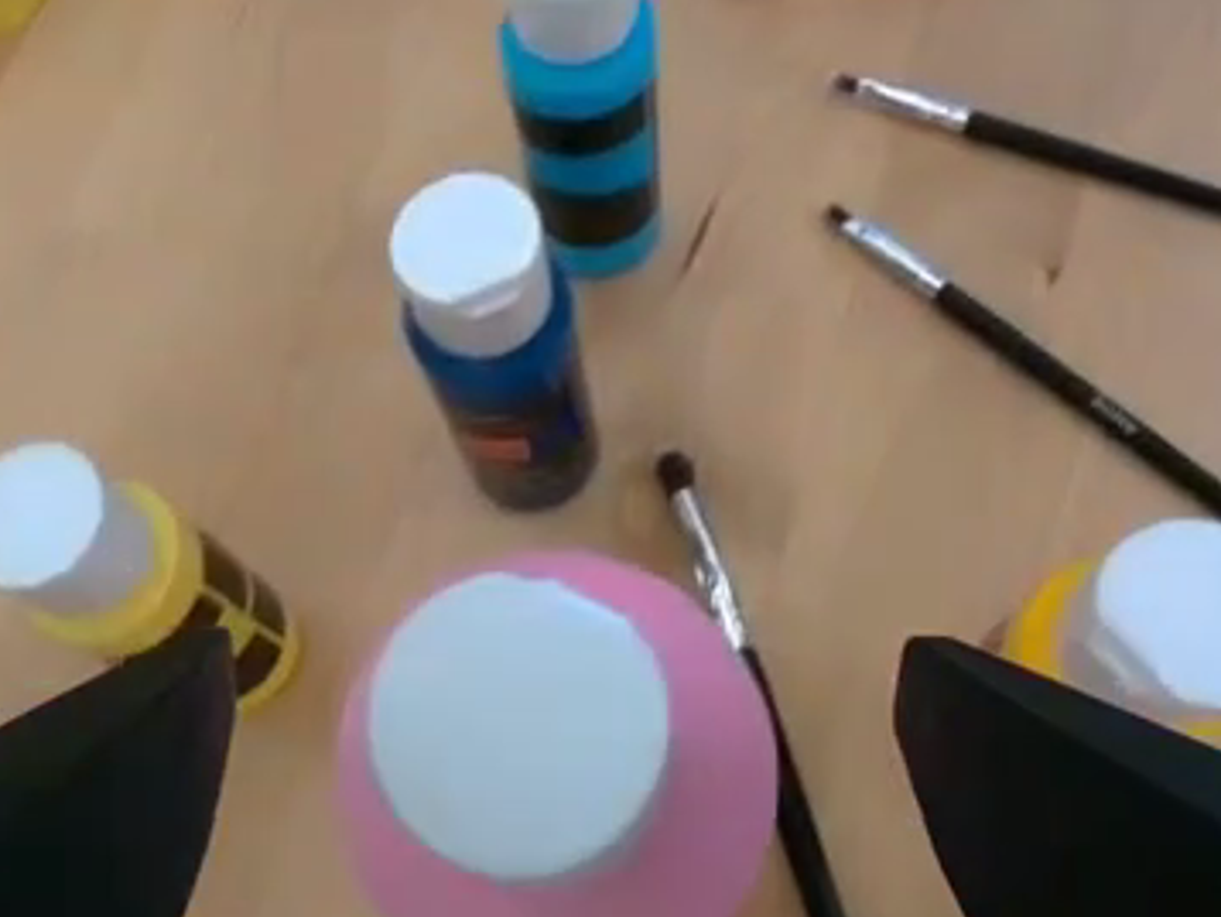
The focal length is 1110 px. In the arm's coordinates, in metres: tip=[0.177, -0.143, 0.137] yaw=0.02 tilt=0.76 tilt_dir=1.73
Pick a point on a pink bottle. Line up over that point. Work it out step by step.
Pink bottle: pixel (548, 768)
Where the gripper would land: (560, 679)
Error right in the image ≈ -0.001 m
Error up in the image ≈ -0.010 m
Image right, in the arm's axes = (cos(yaw), sin(yaw)) = (cos(0.02), sin(0.02)) = (1.000, 0.020)
Image up, in the arm's axes = (-sin(yaw), cos(yaw)) = (-0.020, 1.000)
Move = error right × image right + error up × image up = -0.001 × (1.000, 0.020) + (-0.010) × (-0.020, 1.000) = (-0.001, -0.010) m
New position = tip + move = (0.177, -0.143) + (-0.001, -0.010) = (0.176, -0.153) m
Distance to move = √((-0.001)² + (-0.010)²) = 0.010 m
Lined up before the move (within 0.02 m)? 0.010 < 0.02, so yes
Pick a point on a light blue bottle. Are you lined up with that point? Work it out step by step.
Light blue bottle: pixel (576, 70)
Where the gripper would land: (560, 679)
Error right in the image ≈ 0.005 m
Error up in the image ≈ 0.143 m
Image right, in the arm's axes = (cos(yaw), sin(yaw)) = (cos(0.02), sin(0.02)) = (1.000, 0.020)
Image up, in the arm's axes = (-sin(yaw), cos(yaw)) = (-0.020, 1.000)
Move = error right × image right + error up × image up = 0.005 × (1.000, 0.020) + 0.143 × (-0.020, 1.000) = (0.002, 0.143) m
New position = tip + move = (0.177, -0.143) + (0.002, 0.143) = (0.179, 0.000) m
Distance to move = √(0.002² + 0.143²) = 0.143 m
Lined up (within 0.02 m)? 0.143 ≥ 0.02, so no
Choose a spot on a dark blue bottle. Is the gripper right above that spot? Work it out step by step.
Dark blue bottle: pixel (490, 340)
Where the gripper would land: (560, 679)
Error right in the image ≈ -0.013 m
Error up in the image ≈ 0.078 m
Image right, in the arm's axes = (cos(yaw), sin(yaw)) = (cos(0.02), sin(0.02)) = (1.000, 0.020)
Image up, in the arm's axes = (-sin(yaw), cos(yaw)) = (-0.020, 1.000)
Move = error right × image right + error up × image up = -0.013 × (1.000, 0.020) + 0.078 × (-0.020, 1.000) = (-0.015, 0.078) m
New position = tip + move = (0.177, -0.143) + (-0.015, 0.078) = (0.162, -0.065) m
Distance to move = √((-0.015)² + 0.078²) = 0.079 m
Lined up (within 0.02 m)? 0.079 ≥ 0.02, so no
